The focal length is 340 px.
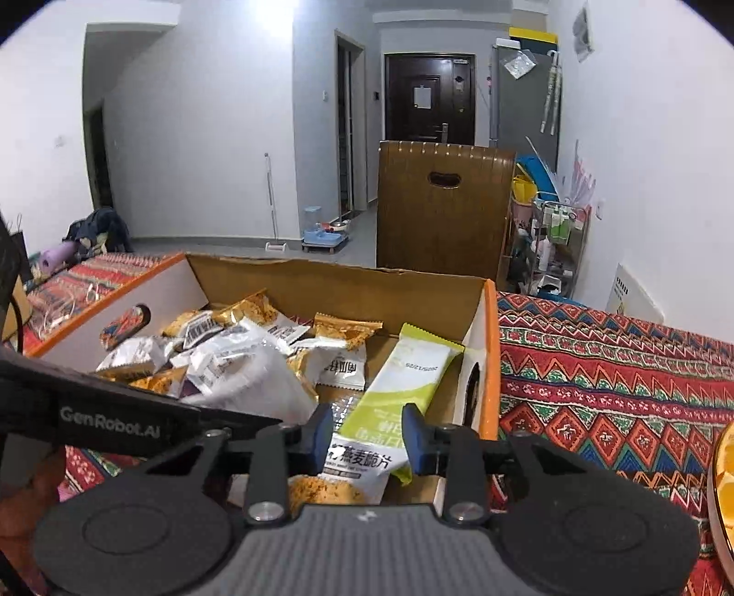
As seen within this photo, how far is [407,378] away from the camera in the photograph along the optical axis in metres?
0.232

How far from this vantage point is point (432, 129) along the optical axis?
373.5cm

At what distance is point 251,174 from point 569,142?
242.0cm

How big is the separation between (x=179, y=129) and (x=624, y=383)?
3.535 metres

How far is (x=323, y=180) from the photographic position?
2854 mm

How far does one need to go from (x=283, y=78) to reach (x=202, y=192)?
130.6cm

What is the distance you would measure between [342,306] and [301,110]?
2616 mm

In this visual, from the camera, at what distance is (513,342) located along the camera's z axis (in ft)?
0.991

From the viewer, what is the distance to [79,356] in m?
0.214

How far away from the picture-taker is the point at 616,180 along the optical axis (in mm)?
1009

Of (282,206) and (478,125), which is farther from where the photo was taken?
(478,125)

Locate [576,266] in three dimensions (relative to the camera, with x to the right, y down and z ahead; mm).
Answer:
(1089, -338, 1527)

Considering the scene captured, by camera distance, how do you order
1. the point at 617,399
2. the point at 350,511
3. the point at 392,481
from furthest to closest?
1. the point at 617,399
2. the point at 392,481
3. the point at 350,511

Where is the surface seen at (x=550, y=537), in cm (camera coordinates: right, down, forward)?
(3.1, 3.5, 4.4)

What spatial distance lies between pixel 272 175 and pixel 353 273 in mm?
2574

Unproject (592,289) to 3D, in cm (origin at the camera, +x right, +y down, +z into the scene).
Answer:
(100.2, -18.6, 128.6)

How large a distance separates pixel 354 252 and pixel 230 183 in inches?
49.48

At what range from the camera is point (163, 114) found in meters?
2.365

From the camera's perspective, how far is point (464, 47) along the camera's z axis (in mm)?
2953

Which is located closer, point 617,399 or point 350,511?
point 350,511

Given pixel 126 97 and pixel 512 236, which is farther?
pixel 126 97

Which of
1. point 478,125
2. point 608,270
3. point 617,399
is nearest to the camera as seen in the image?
point 617,399

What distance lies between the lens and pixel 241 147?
2.371m
